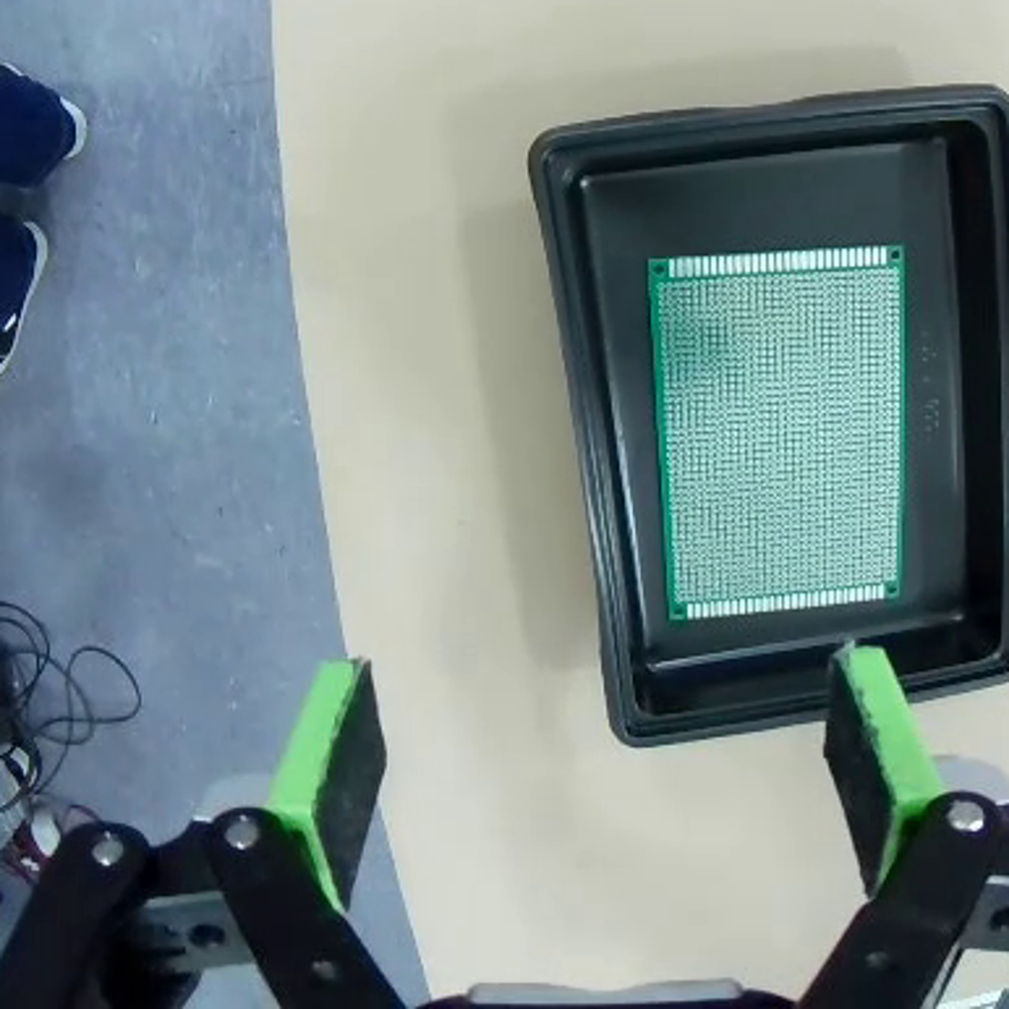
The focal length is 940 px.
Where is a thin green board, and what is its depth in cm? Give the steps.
Location: (780, 343)
Opposite edges: (660, 440), (902, 426)
Span in the image = √((902 − 660)² + (440 − 426)²) = 242 px
Actual span ≈ 7.8 cm
Depth = focal length × actual span ÷ span in the image = 940 × 7.8 ÷ 242 = 30.3 cm
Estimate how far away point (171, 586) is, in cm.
123.5
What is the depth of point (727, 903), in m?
0.345
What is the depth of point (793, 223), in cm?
27.5
